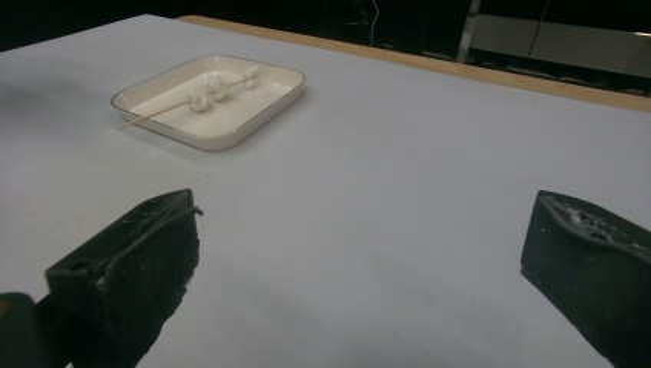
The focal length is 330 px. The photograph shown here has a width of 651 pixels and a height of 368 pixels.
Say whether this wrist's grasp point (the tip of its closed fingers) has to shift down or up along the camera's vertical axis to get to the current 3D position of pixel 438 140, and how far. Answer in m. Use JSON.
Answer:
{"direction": "up", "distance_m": 0.045}

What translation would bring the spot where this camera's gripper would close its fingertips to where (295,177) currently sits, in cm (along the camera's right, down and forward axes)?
(-3.1, -1.2, 14.2)

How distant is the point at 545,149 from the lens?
280mm

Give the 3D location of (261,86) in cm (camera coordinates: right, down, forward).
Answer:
(-7.1, -10.9, 37.4)

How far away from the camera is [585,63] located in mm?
1415

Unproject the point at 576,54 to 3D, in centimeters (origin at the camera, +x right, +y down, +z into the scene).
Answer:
(107.5, -55.3, 141.4)

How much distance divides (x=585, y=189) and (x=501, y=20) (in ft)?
5.15

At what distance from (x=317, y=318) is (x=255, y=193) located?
0.10 m

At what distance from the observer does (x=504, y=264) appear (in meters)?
0.19

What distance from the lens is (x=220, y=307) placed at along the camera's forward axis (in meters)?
0.17

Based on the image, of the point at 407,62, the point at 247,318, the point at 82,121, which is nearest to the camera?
the point at 247,318

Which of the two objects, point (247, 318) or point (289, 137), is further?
point (289, 137)

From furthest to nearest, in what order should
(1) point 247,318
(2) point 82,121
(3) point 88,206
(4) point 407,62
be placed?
(4) point 407,62
(2) point 82,121
(3) point 88,206
(1) point 247,318

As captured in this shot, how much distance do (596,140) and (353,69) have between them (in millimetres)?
257

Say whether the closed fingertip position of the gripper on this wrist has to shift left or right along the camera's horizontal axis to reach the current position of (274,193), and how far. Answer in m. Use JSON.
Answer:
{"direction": "left", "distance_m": 0.045}

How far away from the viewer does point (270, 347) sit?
0.519ft

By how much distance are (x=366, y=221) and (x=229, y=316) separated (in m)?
0.10

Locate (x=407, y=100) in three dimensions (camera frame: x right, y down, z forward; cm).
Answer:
(8.7, -8.7, 34.9)

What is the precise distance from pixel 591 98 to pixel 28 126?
23.54 inches

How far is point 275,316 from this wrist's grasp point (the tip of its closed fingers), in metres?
0.09

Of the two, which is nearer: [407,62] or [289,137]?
[289,137]

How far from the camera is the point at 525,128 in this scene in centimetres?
30.7

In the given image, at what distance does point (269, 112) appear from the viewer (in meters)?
0.30

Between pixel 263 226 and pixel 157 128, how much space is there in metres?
0.15

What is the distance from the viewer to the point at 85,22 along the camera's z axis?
659 mm

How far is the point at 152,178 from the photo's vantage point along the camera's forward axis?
0.25 m

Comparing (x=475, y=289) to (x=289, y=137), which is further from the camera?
(x=289, y=137)
